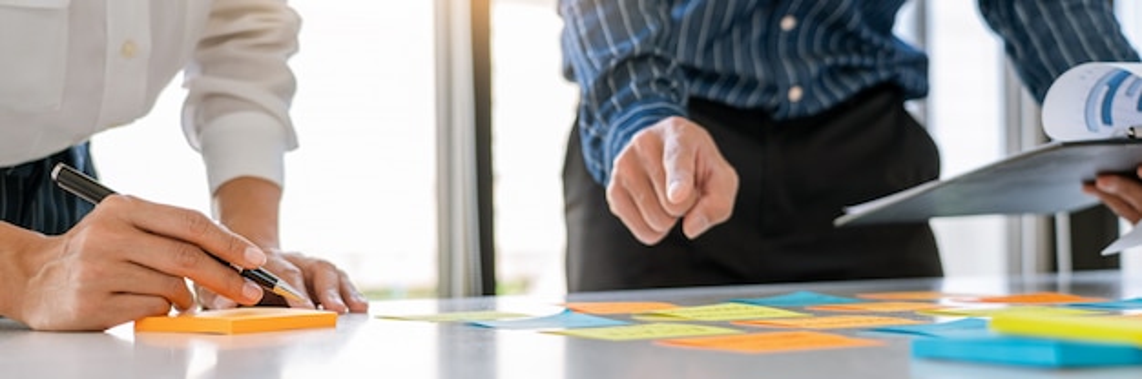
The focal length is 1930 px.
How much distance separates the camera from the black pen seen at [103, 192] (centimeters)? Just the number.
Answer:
92.0
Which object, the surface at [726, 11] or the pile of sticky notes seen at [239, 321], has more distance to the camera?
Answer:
surface at [726, 11]
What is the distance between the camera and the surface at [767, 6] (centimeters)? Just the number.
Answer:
133.4
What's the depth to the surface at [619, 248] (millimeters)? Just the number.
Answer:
1335
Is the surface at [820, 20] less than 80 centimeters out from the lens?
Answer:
no
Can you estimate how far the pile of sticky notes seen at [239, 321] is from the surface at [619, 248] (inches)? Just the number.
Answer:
20.8
